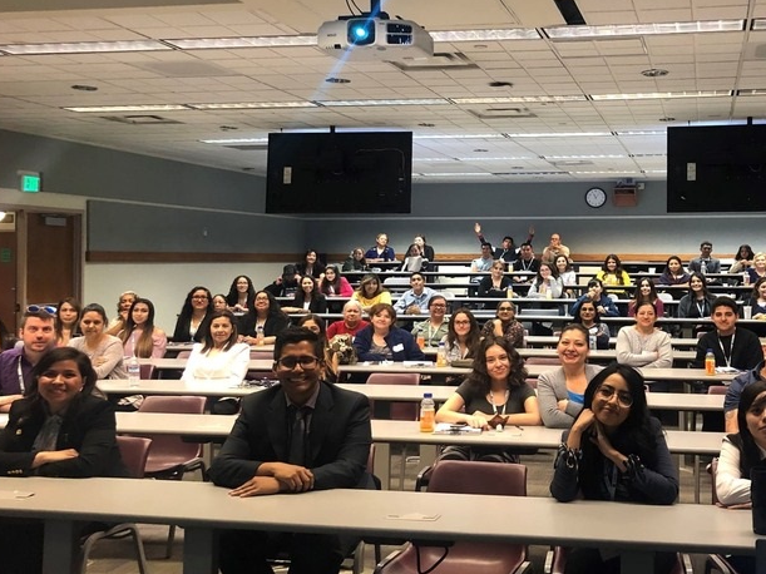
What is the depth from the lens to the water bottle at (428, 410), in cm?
446.5
